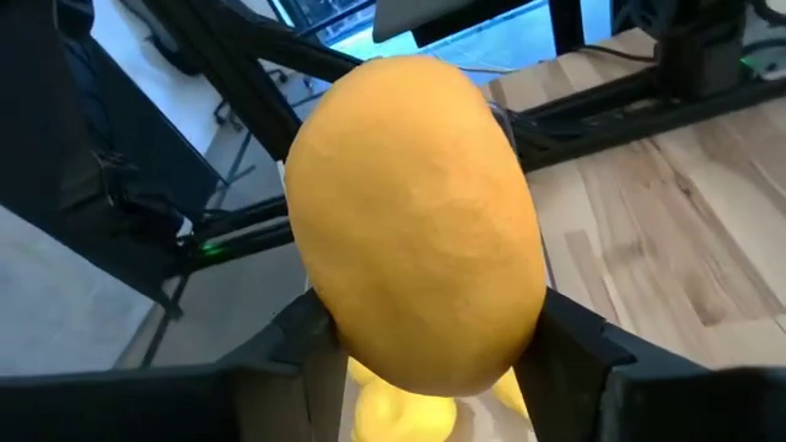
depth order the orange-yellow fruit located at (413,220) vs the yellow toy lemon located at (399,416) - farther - the yellow toy lemon
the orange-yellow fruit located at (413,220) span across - 4.9 centimeters
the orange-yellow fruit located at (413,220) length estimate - 7.3 centimeters
